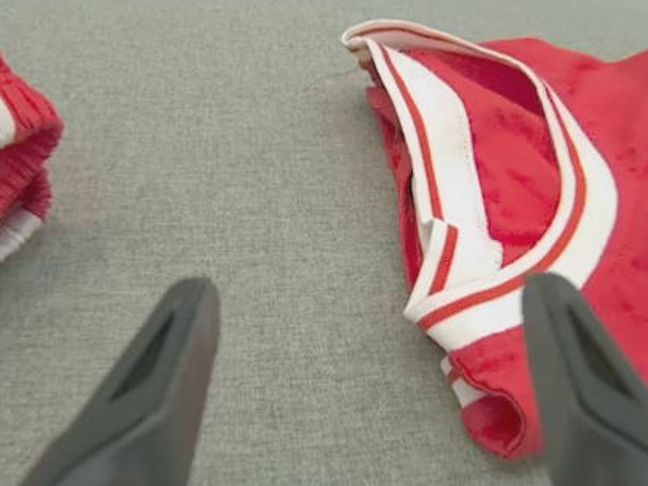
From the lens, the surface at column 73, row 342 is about 20.9 centimetres away.
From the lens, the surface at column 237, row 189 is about 26.3 centimetres away.
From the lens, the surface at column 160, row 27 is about 36.8 centimetres away.
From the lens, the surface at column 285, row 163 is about 27.7 centimetres away.
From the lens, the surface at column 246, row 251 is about 23.9 centimetres away.
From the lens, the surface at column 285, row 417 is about 19.6 centimetres away.
